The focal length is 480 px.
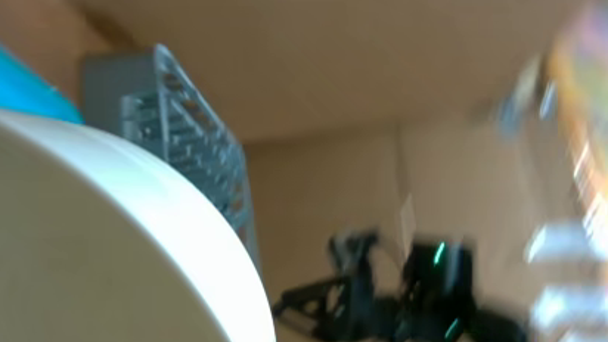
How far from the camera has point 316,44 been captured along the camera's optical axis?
0.79m

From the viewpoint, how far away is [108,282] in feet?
0.39

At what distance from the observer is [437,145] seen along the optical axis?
1.22m

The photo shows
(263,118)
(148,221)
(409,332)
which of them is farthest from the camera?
(263,118)

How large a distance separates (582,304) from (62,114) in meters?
1.16

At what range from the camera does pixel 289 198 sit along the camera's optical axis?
1212 millimetres

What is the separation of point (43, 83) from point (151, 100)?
0.421 feet

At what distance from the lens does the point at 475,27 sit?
793 mm

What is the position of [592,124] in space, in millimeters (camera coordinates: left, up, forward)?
(-699, 111, 1209)

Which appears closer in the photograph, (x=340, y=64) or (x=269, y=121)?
(x=340, y=64)

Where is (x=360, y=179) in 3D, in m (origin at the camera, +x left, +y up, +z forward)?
(-0.140, -0.022, 1.212)

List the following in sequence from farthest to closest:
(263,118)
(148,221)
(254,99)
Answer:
(263,118), (254,99), (148,221)

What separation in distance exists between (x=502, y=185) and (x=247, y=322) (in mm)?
1213

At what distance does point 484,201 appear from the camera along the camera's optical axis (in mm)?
1186

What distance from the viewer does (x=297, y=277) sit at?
1168 millimetres

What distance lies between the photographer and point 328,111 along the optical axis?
1.07 metres

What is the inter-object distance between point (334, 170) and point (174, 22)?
2.098 ft

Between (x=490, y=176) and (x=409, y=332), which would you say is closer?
(x=409, y=332)

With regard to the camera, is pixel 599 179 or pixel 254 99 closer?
pixel 254 99

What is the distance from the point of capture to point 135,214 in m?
0.07

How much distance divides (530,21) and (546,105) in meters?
0.49

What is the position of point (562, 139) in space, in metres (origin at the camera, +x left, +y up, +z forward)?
(-0.628, 0.075, 1.206)

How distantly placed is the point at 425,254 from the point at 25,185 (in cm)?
49.5
